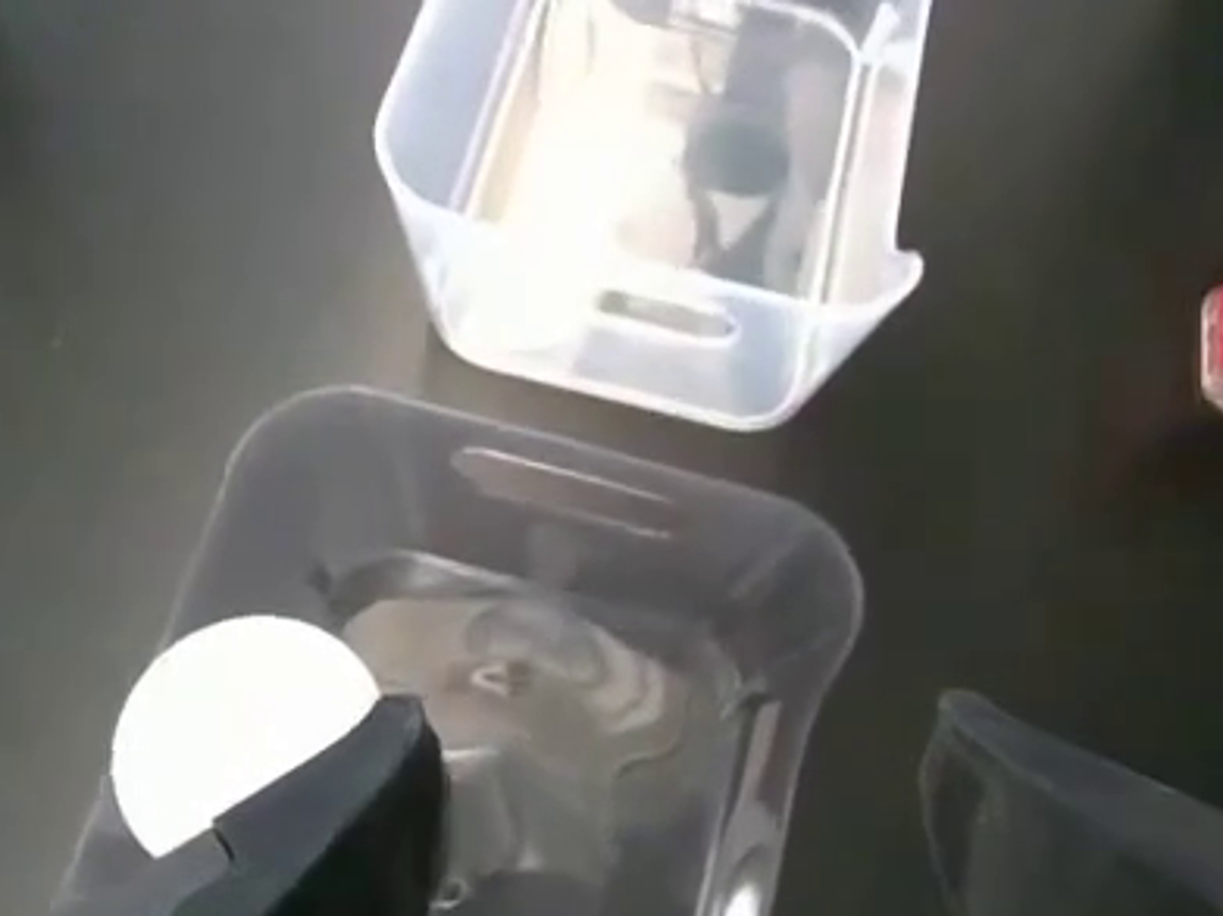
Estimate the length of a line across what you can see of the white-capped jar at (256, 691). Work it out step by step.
Physical size ≈ 4.4 cm
Edge pixels: (114, 787), (337, 638)
Size in pixels = sqrt((337 - 114)^2 + (787 - 638)^2) = 268 px
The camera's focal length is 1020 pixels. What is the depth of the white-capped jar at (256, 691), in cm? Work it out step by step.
Depth = focal length * physical size / size in pixels = 1020 * 4.4 / 268 = 16.7 cm
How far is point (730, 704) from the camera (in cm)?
30.0
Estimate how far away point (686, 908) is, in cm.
28.2
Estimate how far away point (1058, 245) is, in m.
0.373
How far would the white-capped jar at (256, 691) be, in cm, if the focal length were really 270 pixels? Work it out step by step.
Depth = focal length * physical size / size in pixels = 270 * 4.4 / 268 = 4.4 cm
